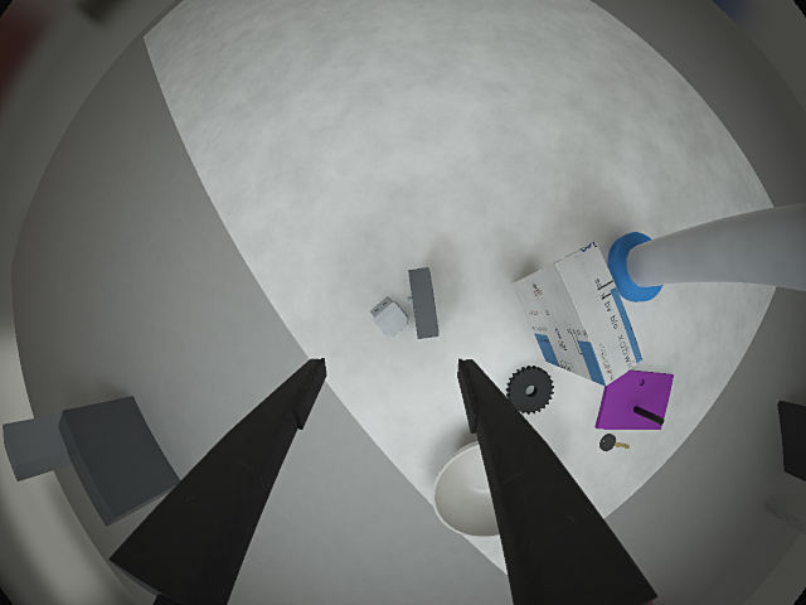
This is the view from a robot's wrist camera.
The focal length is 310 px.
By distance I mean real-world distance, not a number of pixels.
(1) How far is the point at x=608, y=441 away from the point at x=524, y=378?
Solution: Around 165 mm
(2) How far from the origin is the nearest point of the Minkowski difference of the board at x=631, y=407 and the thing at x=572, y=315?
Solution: Around 62 mm
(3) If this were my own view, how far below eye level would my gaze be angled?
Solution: Around 82 deg
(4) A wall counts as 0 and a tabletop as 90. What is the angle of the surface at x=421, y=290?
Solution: Around 90 deg
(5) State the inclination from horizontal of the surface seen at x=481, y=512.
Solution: Around 54 deg
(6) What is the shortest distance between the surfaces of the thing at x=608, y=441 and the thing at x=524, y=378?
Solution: Around 107 mm
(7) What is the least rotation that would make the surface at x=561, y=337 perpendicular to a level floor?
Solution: Around 0 deg
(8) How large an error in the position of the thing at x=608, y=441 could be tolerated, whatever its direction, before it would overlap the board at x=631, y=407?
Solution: Around 8 mm
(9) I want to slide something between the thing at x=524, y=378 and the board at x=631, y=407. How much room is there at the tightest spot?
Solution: Around 78 mm
